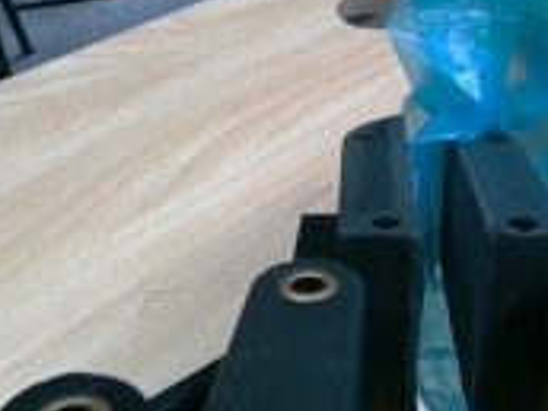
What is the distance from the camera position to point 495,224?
7.6 cm

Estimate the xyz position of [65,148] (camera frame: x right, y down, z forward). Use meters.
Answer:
(-0.108, -0.031, 0.377)

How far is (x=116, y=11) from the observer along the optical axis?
5.305ft

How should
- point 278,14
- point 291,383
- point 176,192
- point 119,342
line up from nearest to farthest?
point 291,383, point 119,342, point 176,192, point 278,14

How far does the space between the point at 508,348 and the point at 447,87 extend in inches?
1.89

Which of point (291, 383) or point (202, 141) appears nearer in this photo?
point (291, 383)

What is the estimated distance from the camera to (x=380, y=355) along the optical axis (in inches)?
3.14

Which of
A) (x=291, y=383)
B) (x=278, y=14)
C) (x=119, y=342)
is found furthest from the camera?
(x=278, y=14)

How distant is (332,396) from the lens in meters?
0.057

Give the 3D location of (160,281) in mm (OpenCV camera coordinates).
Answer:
(-48, 33, 314)

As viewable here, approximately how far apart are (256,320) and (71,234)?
28.3 centimetres

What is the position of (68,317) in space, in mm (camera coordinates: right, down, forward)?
(-84, 46, 304)

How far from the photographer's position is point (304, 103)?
0.399m

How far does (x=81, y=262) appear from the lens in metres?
0.324

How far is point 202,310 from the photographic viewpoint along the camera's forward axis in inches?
11.92

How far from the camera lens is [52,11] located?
161.9cm

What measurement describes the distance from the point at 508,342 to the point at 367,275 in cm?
1.8

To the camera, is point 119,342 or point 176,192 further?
point 176,192

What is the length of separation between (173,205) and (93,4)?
141.4cm

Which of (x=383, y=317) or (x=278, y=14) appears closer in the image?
(x=383, y=317)

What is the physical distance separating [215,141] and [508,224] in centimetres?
30.9

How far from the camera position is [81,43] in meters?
1.534

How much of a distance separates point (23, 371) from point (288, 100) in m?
0.198
